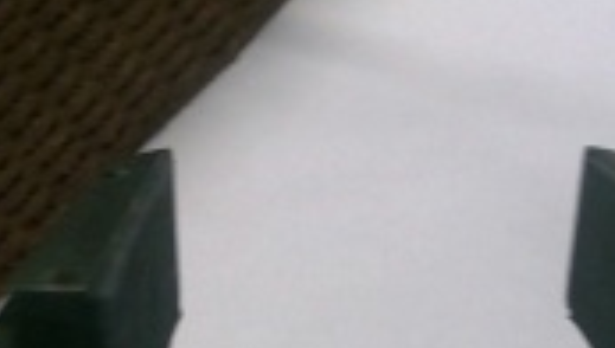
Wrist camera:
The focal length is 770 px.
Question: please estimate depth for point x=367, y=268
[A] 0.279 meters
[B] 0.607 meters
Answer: A

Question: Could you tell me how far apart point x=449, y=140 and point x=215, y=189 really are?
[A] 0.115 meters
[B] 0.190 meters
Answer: A

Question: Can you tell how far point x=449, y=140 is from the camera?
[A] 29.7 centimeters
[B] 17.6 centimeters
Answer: A

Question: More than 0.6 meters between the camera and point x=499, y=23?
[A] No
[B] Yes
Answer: A

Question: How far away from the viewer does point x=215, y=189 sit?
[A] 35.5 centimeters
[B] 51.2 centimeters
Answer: A

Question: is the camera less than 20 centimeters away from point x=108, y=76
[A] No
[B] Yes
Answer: A

